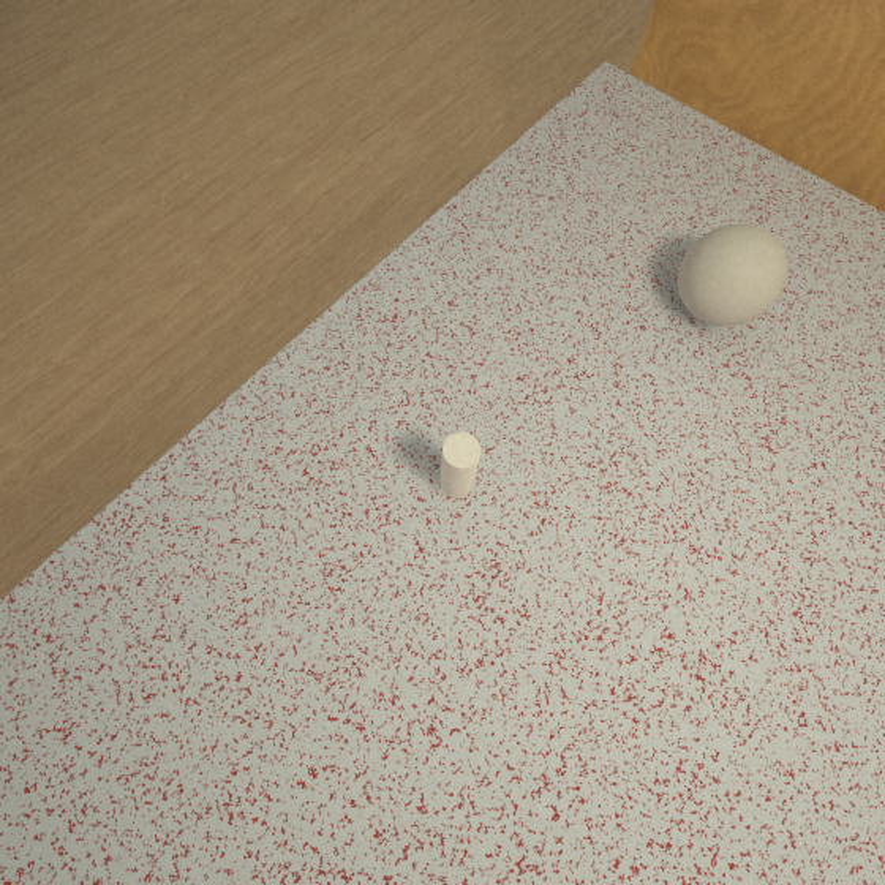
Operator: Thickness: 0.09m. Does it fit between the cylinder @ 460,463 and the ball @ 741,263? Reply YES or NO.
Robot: YES
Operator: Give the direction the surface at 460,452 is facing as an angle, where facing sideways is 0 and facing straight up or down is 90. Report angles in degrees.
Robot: 90 degrees
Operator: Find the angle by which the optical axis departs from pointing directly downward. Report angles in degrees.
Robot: 22 degrees
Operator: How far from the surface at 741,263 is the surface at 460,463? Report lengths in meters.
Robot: 0.22m
